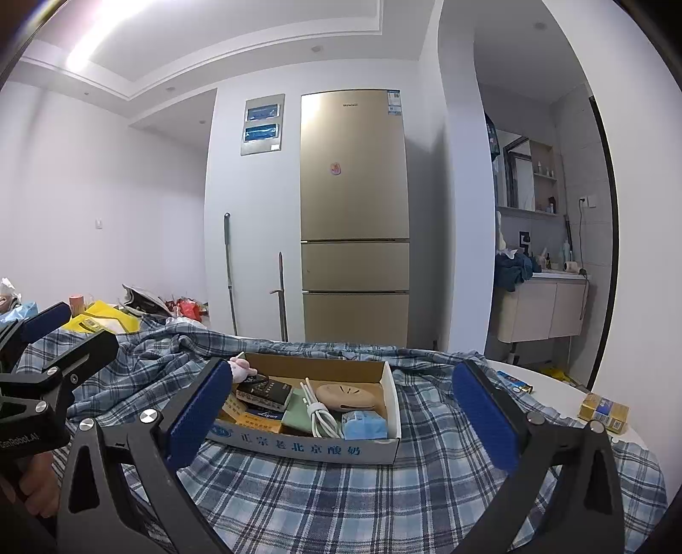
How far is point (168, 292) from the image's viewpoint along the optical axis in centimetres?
281.9

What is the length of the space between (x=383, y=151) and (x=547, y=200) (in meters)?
1.427

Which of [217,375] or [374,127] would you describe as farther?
[374,127]

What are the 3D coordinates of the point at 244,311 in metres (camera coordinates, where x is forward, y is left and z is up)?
(1.884, 0.725, -0.205)

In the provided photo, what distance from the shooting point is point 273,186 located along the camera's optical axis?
1724 mm

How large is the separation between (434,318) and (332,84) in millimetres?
1853

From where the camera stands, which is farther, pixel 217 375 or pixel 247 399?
pixel 247 399

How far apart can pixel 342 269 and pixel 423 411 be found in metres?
0.982

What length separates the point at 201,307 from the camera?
117.67 inches

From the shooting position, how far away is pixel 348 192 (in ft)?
3.931

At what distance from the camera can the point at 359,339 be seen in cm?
130.1

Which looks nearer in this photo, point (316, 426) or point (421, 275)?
point (316, 426)

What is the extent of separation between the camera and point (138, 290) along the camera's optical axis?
1.968ft

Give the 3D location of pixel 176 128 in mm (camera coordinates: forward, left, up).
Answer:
(2263, 1951, 1867)

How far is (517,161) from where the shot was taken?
145.8 cm

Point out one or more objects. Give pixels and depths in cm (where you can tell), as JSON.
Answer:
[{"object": "gold refrigerator", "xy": [354, 213], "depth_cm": 121.2}, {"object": "coiled white cable", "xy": [317, 410]}, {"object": "folded blue face mask", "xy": [364, 425], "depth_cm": 22.7}, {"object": "tan oval case", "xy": [347, 396], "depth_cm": 30.5}]

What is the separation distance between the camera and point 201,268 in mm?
3193

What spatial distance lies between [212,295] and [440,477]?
203.8 cm
